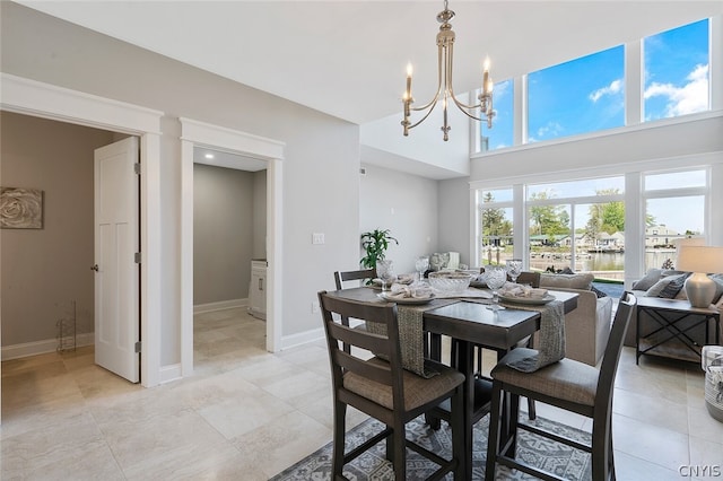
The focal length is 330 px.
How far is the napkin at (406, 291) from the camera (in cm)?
177.3
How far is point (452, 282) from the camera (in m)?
1.94
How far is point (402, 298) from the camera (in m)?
1.69
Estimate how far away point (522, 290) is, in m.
1.71
